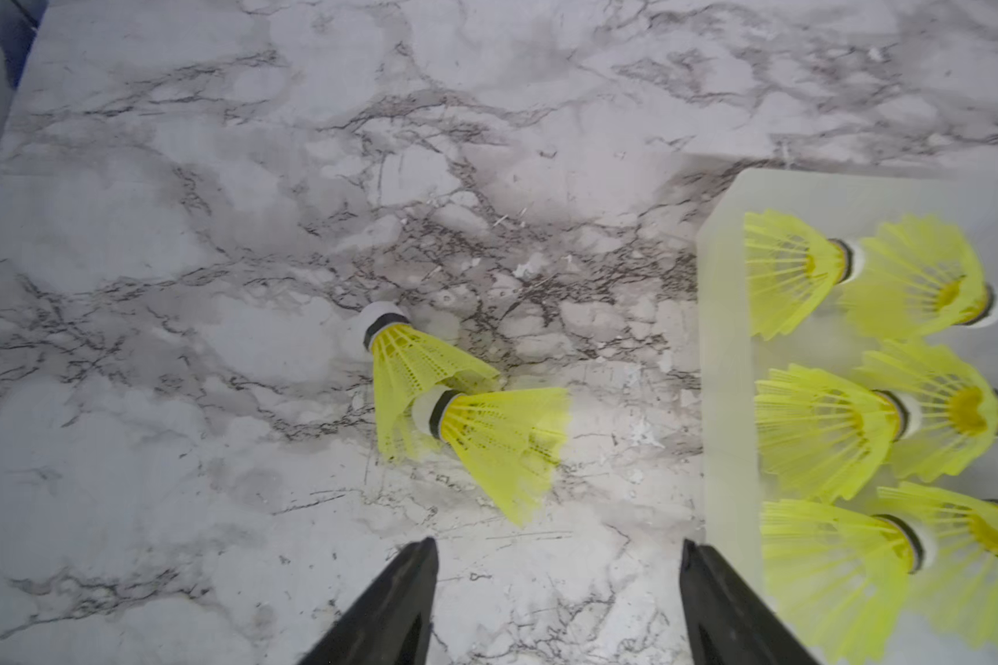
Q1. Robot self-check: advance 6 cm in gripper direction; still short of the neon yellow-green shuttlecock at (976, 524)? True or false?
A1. True

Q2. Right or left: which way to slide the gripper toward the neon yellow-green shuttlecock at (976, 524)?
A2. Pretty sure it's right.

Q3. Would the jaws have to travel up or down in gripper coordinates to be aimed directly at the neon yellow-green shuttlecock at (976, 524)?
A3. You'd move down.

